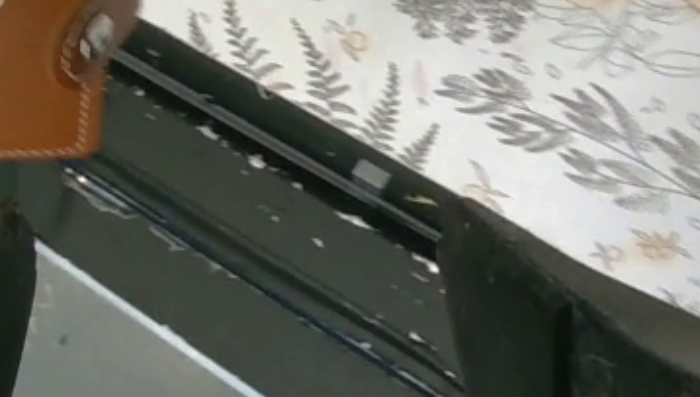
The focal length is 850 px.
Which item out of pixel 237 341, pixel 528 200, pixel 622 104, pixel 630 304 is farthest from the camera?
pixel 237 341

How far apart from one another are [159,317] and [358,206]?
136mm

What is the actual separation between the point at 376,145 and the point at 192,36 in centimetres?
9.0

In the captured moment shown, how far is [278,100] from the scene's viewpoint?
35.2 cm

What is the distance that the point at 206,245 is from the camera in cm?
39.9

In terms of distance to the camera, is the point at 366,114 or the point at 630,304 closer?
the point at 630,304

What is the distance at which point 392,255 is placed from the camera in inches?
14.12

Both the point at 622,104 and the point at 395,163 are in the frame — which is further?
the point at 395,163

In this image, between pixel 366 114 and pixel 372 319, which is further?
pixel 372 319

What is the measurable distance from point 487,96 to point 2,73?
0.187m

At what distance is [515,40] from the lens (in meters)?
0.297

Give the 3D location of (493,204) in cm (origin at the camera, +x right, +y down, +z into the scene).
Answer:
(5.3, 0.1, 33.1)

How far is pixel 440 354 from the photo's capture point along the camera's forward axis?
372mm

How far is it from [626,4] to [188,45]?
0.178 m

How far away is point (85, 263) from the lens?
0.436 m

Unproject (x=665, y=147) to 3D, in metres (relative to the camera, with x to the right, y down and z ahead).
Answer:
(0.103, -0.018, 0.295)

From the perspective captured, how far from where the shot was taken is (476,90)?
312 mm

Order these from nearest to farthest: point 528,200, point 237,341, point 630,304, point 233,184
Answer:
point 630,304 < point 528,200 < point 233,184 < point 237,341

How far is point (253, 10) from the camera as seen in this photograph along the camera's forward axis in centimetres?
33.3

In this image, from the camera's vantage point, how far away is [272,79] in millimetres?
344

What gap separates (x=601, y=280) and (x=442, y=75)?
0.699 ft

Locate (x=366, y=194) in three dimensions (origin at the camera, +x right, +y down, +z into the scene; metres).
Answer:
(0.006, -0.002, 0.357)

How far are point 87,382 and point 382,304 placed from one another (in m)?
0.208
